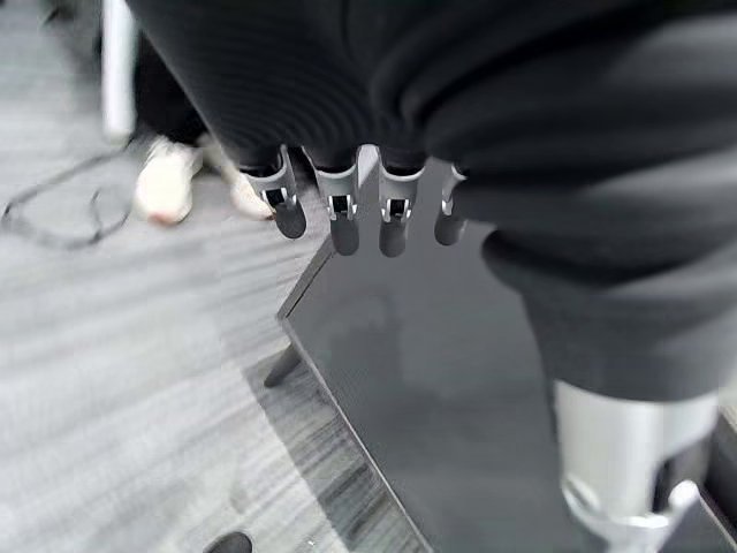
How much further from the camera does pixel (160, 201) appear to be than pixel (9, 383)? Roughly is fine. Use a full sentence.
Pixel (160, 201) sits deeper in the scene than pixel (9, 383), by 25 centimetres.
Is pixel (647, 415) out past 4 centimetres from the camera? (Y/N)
Y
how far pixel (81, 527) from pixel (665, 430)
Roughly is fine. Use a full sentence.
From pixel (81, 527) to pixel (665, 430) it is 65 centimetres.
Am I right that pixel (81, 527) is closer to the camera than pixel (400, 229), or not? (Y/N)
N
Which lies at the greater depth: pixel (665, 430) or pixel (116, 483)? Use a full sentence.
Seen from the camera, of pixel (665, 430) and pixel (116, 483) the further one is pixel (116, 483).
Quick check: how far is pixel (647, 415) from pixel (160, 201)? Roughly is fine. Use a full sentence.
The Euclidean distance from pixel (647, 415) to pixel (160, 201) measures 87 centimetres.
